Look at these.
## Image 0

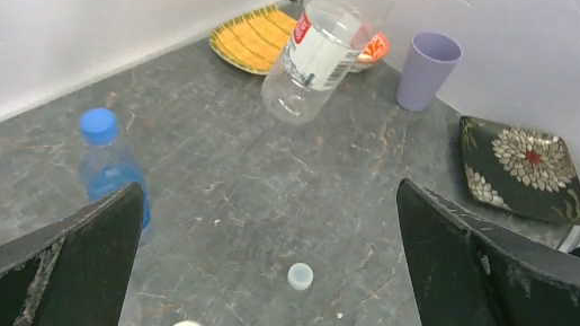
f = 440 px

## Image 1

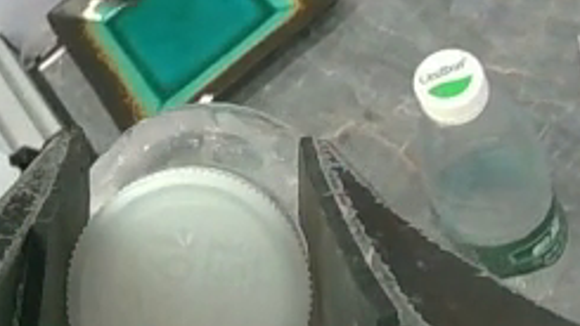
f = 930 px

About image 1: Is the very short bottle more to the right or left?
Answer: Right
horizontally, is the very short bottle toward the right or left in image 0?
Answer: Left
